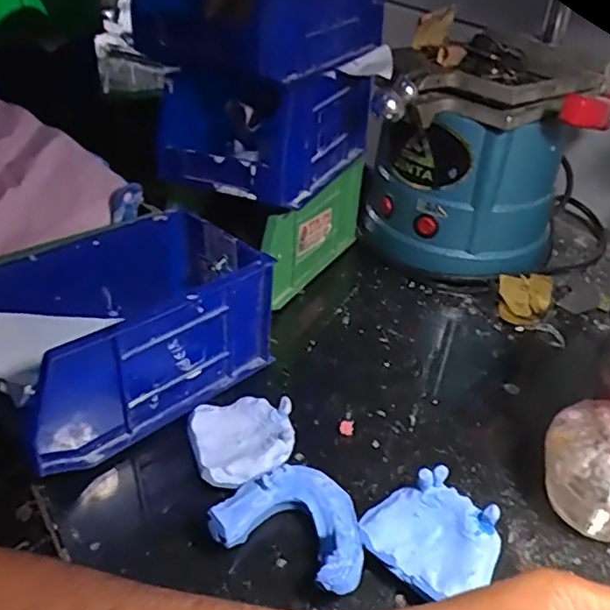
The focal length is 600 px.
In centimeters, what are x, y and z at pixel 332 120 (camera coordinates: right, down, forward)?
(2.1, -14.0, 45.8)

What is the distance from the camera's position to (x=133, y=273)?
415 mm

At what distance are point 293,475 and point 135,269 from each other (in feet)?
0.600

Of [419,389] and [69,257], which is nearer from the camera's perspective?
[69,257]

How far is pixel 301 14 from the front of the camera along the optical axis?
1.216 ft

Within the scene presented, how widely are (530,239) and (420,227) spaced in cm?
10.2

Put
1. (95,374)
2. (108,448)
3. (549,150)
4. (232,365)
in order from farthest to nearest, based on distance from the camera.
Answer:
(549,150) → (232,365) → (108,448) → (95,374)

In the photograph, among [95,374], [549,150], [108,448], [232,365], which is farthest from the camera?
[549,150]

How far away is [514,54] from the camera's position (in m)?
0.521

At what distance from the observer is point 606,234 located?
60.8cm

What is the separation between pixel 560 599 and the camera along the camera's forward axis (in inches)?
8.61

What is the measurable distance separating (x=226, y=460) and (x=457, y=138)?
0.299 metres

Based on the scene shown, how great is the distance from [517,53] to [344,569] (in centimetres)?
45.4

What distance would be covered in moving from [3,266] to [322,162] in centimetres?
23.5

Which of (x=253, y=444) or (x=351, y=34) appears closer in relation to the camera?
(x=253, y=444)

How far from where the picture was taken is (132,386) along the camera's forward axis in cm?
34.5

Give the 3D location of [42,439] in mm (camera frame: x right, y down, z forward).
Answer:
(-138, 71, 316)

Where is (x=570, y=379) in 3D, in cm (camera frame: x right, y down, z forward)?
(19.4, 5.5, 42.9)

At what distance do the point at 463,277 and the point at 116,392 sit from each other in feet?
1.010

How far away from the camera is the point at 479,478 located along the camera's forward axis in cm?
35.6

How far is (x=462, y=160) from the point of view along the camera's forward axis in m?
0.474

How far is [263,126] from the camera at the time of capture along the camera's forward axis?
0.400m

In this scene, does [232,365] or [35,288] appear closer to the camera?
[35,288]
